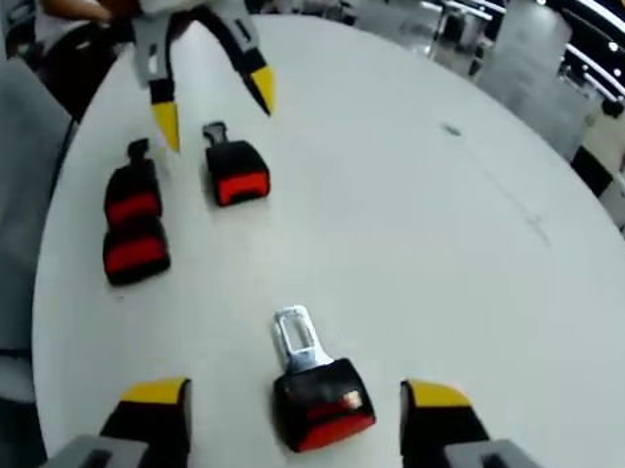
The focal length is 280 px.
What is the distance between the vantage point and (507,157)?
1.474 ft

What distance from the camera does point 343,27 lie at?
1204mm

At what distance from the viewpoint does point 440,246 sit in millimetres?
255

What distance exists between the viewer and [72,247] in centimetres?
19.0

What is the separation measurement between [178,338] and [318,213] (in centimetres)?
15.9

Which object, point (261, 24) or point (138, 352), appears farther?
point (261, 24)

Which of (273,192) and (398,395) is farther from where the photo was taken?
(273,192)

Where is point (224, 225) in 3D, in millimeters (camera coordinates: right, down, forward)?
(-75, -8, 231)

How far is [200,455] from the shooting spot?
118 millimetres

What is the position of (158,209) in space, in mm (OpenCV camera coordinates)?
(-126, -23, 208)

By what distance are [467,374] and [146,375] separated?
9.22 inches

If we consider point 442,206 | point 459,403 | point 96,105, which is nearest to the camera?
point 459,403

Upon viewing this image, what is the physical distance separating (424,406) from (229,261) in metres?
0.17

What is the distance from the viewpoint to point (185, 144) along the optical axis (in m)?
0.30

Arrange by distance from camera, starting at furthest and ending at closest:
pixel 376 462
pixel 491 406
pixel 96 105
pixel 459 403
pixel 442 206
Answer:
pixel 96 105
pixel 442 206
pixel 491 406
pixel 376 462
pixel 459 403

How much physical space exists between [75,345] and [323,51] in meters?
0.86

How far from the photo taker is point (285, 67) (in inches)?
21.12

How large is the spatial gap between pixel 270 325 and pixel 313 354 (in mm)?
36

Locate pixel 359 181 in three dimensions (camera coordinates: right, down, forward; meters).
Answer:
(0.051, -0.057, 0.296)

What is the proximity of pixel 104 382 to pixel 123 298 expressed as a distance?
67 mm

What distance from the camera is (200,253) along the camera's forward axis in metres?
0.21

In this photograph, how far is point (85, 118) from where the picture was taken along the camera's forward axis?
1.138 feet

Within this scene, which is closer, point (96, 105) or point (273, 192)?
point (273, 192)
